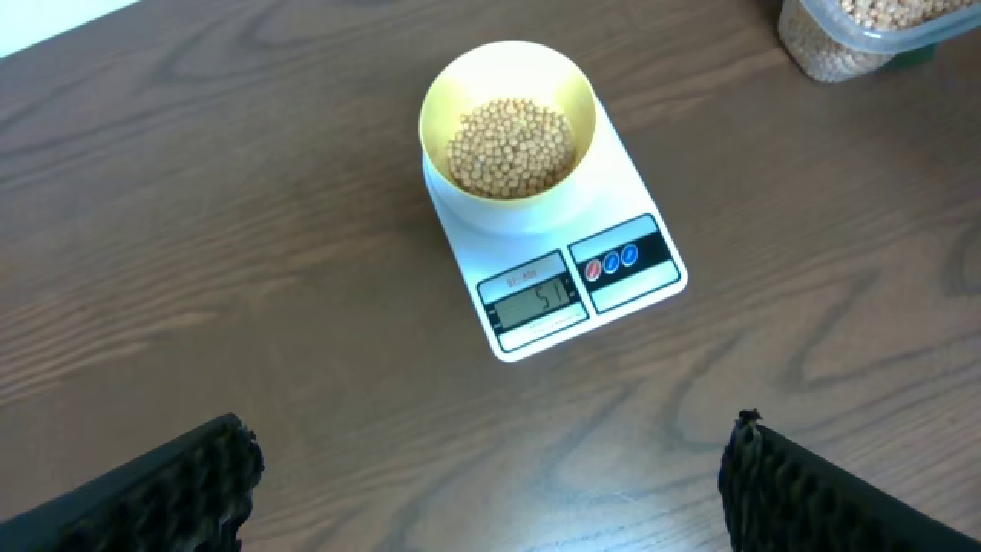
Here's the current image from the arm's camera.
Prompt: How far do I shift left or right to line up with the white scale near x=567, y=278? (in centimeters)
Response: Right: 5.4 cm

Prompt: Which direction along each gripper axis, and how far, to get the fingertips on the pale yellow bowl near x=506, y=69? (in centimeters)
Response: Right: 0.9 cm; up: 4.8 cm; forward: 31.5 cm

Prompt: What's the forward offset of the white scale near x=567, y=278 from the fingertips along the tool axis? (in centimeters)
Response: 25.5 cm

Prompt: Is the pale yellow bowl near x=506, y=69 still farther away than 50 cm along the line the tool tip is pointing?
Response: No

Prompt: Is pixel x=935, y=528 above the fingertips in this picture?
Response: No

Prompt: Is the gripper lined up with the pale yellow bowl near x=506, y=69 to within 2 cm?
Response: No

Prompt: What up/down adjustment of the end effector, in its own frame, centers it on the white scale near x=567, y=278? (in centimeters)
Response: Down: 8.9 cm

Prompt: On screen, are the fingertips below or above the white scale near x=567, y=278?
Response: Below

